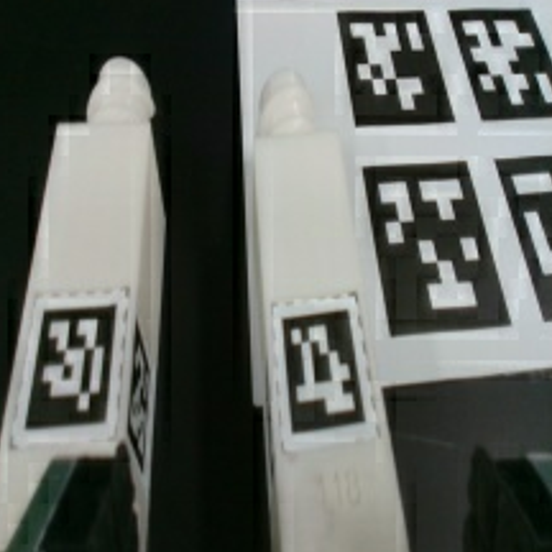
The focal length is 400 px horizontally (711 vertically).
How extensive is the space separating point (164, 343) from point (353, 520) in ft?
0.254

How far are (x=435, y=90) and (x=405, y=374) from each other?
0.093 meters

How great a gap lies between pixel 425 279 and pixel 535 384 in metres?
0.043

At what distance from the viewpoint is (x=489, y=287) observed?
15.8 centimetres

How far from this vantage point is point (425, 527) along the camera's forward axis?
126mm

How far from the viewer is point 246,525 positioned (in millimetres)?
124

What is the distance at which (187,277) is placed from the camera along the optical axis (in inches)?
6.03

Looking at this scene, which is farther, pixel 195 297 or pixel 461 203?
pixel 461 203

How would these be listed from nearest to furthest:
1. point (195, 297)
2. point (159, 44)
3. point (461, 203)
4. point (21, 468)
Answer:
1. point (21, 468)
2. point (195, 297)
3. point (461, 203)
4. point (159, 44)

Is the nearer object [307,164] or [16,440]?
[16,440]

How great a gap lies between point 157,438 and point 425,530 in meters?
0.087

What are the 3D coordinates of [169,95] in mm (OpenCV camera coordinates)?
(-49, -47, 186)

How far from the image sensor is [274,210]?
0.126m

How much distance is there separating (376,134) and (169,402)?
112 millimetres

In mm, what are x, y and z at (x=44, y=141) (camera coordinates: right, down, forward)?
(-98, -32, 173)

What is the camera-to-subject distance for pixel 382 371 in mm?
143

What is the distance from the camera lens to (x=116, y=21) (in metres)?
0.202

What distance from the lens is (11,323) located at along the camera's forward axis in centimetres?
14.3

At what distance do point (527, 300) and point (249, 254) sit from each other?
0.109 meters

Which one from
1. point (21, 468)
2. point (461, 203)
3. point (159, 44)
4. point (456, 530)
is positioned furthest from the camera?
point (159, 44)

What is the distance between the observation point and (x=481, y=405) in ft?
0.464

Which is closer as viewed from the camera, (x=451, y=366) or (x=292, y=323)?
(x=292, y=323)

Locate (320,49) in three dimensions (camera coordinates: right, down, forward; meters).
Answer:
(0.022, -0.064, 0.202)
